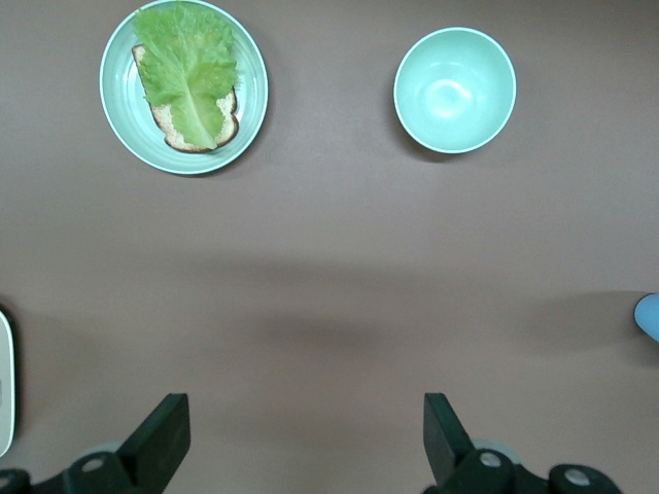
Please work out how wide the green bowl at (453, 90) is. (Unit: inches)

5.4 inches.

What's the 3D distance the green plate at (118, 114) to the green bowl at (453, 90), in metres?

0.406 metres.

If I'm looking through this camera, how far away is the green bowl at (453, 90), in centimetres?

47.9 centimetres.

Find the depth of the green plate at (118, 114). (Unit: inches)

18.9 inches.

